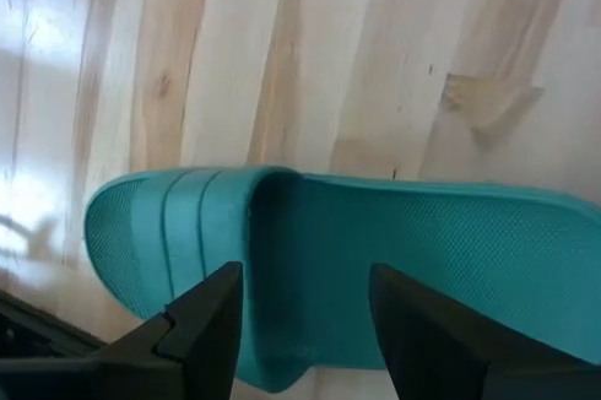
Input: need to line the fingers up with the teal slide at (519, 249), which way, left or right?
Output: right
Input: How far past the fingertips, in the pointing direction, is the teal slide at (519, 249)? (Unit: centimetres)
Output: 5.0
